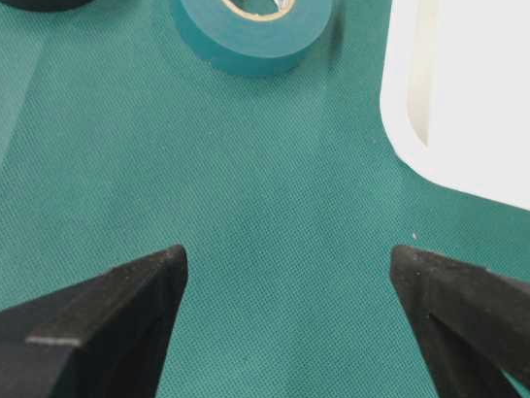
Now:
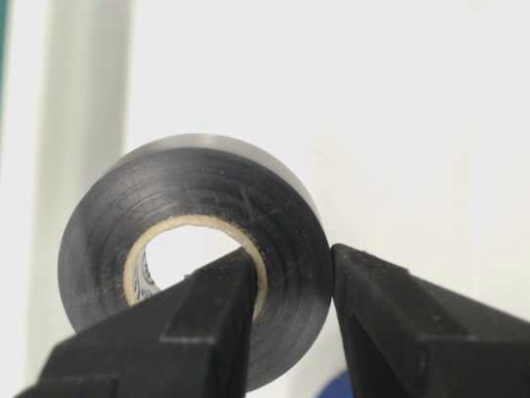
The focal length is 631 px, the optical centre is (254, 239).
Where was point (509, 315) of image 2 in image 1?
on the gripper
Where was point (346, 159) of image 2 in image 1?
out of view
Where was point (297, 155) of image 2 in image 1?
out of view
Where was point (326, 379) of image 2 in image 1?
out of view
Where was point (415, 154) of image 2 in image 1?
out of view
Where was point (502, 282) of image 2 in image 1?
out of view
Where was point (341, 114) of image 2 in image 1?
out of view
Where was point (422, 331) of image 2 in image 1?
on the gripper
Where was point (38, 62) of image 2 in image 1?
out of view
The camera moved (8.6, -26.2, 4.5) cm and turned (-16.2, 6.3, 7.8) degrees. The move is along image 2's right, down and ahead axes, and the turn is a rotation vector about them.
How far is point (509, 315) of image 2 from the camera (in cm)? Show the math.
Match in image 1: it moves with the camera, so can't triangulate
Depth by eye ≈ 9.6 cm
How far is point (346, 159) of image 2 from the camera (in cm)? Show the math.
Match in image 1: out of view, so can't triangulate
Depth by eye ≈ 26.7 cm
